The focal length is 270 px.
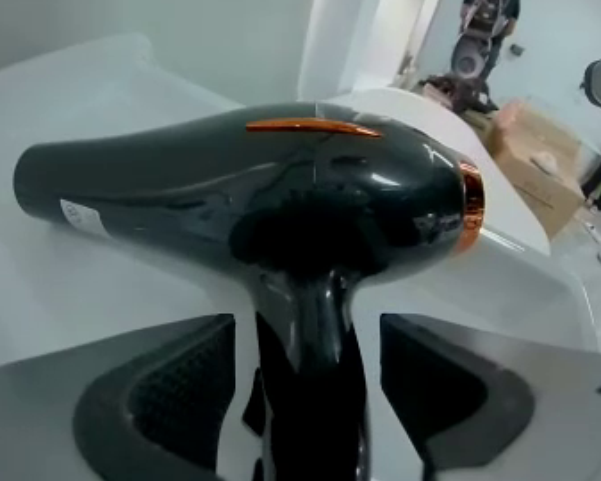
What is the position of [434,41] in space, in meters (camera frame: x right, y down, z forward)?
(1.769, -2.515, 2.663)

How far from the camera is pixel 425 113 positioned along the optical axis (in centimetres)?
109.6

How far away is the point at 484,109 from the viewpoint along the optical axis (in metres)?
1.23

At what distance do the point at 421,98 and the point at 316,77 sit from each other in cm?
64.0

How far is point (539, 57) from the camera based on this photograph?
7.250ft

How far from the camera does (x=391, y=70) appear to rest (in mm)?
1538

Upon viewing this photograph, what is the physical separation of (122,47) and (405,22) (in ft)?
5.93

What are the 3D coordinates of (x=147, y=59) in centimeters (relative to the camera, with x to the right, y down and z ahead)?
(-18.3, -20.4, 24.4)

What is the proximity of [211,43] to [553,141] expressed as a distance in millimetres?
2095

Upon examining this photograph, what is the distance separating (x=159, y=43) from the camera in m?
0.39

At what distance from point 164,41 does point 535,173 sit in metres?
1.69

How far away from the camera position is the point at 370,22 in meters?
0.79

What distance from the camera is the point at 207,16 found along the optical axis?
432mm

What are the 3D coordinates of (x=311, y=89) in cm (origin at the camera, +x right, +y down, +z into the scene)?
(4.3, -60.6, 97.4)

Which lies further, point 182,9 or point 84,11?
point 182,9

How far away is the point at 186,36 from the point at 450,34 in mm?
3705

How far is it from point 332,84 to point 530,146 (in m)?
1.27

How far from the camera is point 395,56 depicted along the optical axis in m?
1.46

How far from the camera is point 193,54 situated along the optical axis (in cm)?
47.1
